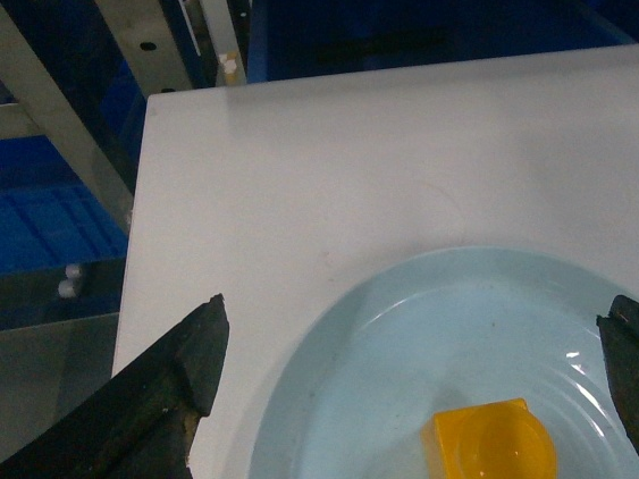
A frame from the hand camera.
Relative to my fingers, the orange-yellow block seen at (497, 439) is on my right.
